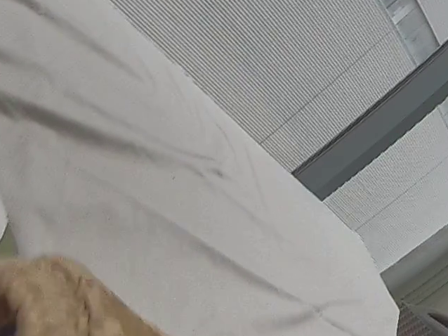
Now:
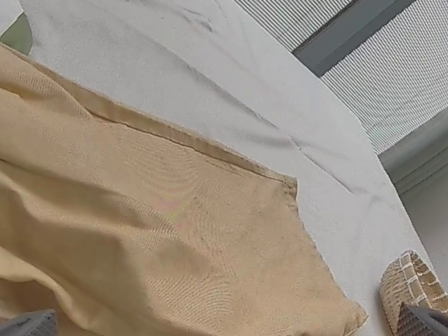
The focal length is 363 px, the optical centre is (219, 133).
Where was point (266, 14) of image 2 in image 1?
[267, 136]
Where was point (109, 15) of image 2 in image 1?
[115, 192]
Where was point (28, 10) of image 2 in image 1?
[14, 212]
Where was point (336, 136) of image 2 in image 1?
[346, 277]
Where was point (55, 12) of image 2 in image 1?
[49, 204]
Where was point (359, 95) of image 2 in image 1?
[359, 217]
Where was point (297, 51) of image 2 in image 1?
[297, 173]
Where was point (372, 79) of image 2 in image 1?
[373, 200]
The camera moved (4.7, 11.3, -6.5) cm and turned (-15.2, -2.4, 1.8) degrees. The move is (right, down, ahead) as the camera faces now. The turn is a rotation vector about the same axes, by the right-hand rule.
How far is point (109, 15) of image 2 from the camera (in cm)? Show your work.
Match in image 1: (115, 192)
Lens distortion: too large to triangulate
Estimated depth ≈ 42.9 cm
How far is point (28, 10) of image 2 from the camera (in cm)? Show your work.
Match in image 1: (14, 212)
Lens distortion: too large to triangulate
Estimated depth ≈ 31.8 cm
